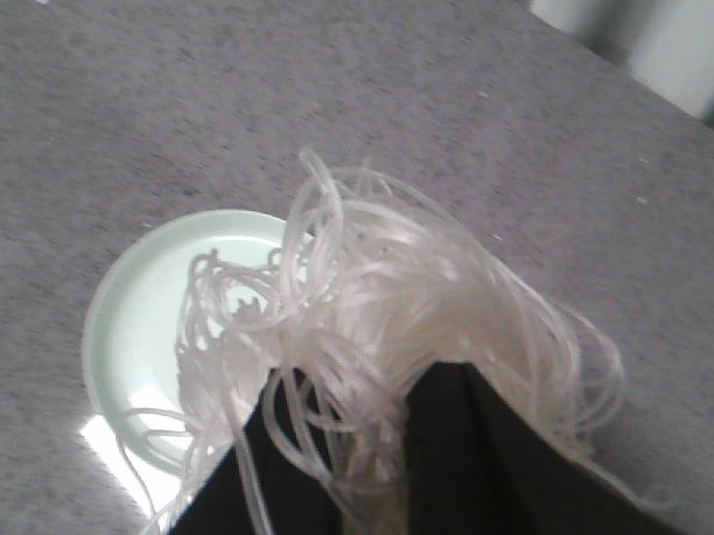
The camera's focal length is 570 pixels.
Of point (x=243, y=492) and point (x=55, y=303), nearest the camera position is point (x=243, y=492).
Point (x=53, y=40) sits 50.5 cm from the camera.
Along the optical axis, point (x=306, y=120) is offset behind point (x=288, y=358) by 37.1 cm.
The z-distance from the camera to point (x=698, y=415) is 39.0 cm.
